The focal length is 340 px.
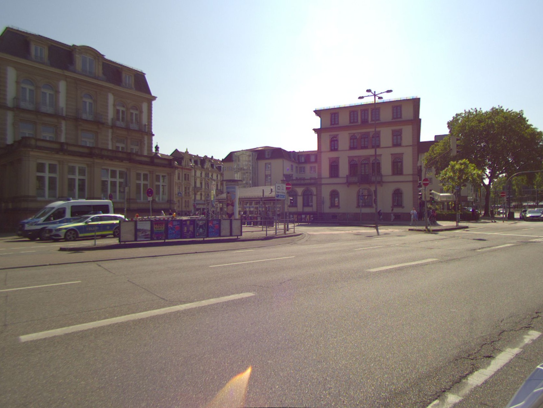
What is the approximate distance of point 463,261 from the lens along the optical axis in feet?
29.6

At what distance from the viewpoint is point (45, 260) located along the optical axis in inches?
405

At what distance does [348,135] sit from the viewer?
157ft

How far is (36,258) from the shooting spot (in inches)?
433

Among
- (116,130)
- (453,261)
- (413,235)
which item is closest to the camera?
(453,261)

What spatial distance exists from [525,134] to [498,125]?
5271 mm

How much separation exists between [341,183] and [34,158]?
117 feet

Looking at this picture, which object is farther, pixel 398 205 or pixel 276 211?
pixel 276 211

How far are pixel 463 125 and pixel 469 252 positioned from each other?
61.6m

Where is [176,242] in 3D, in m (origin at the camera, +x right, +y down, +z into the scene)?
(-4.42, 1.71, 15.79)

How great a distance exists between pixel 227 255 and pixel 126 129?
33642 mm

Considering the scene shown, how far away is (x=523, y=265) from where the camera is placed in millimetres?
8331

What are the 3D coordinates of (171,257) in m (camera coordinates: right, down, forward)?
(-3.30, 1.69, 11.20)

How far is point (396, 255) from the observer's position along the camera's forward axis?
10.3 m

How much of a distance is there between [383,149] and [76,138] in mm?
37239

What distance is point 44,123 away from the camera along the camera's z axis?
33.6 meters

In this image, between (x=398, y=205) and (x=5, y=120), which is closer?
(x=5, y=120)

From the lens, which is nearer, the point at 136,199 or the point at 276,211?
the point at 136,199

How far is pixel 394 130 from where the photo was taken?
45316mm

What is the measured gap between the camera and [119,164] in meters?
32.7

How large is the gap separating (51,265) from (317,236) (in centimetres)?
1413

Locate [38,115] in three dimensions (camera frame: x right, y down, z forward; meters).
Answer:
(-22.53, -8.28, 32.96)

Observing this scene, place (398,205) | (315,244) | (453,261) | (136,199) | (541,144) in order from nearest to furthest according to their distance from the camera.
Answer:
(453,261) < (315,244) < (136,199) < (398,205) < (541,144)
